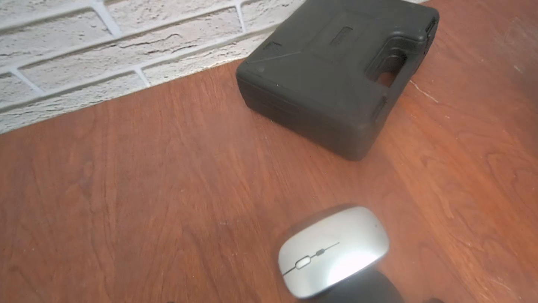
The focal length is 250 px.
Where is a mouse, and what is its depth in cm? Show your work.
Position in the image: (344, 242)
Edges: (283, 276), (380, 223)
Size in the image = √((380 − 283)² + (276 − 223)²) = 111 px
Actual size ≈ 10.8 cm
Distance = focal length × actual size ÷ size in the image = 250 × 10.8 ÷ 111 = 24.3 cm
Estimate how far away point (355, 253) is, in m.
0.237
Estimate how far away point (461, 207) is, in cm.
27.5
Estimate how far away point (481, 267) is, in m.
0.244
